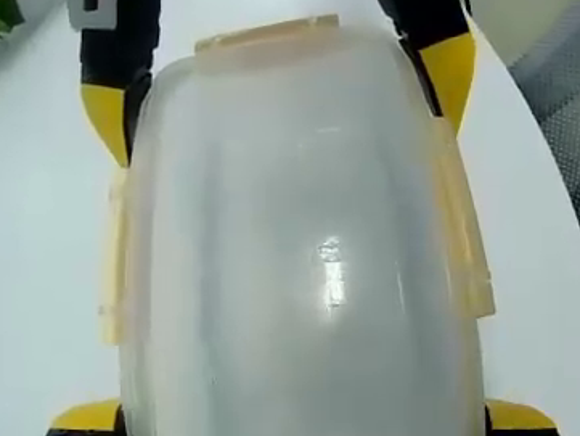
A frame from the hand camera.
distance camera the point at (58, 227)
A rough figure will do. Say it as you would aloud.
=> Twenty-one centimetres
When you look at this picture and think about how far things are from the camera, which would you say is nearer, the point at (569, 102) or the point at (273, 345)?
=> The point at (273, 345)
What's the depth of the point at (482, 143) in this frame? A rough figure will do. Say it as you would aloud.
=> Seventeen centimetres
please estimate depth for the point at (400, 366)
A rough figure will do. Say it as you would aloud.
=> Eight centimetres
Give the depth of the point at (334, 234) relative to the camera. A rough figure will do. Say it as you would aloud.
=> Nine centimetres
